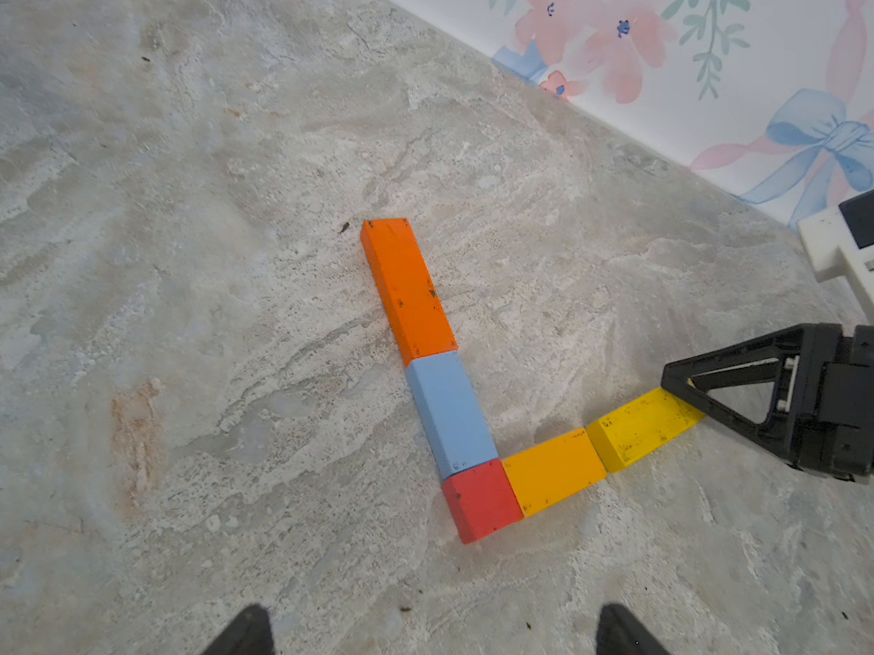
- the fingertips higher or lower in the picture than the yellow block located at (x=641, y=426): Lower.
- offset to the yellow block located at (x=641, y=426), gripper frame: Right 12.4 cm, down 7.8 cm and forward 17.6 cm.
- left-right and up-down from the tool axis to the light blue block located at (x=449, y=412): Right 0.6 cm and down 4.7 cm.
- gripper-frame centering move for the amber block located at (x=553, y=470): Right 6.1 cm and down 7.7 cm.
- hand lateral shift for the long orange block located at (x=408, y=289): Left 1.7 cm.
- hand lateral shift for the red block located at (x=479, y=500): Right 2.0 cm.
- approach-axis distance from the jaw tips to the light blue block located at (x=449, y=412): 14.4 cm.
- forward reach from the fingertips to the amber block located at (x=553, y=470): 13.6 cm.
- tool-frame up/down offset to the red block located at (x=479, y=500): Down 7.5 cm.
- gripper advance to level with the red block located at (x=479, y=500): 11.3 cm.
